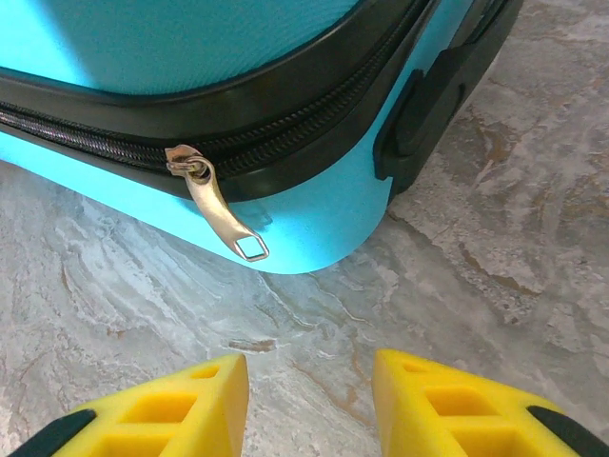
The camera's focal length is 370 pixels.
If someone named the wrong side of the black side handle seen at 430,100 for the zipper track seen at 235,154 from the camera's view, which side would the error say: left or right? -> right
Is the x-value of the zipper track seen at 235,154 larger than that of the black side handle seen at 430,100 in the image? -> no
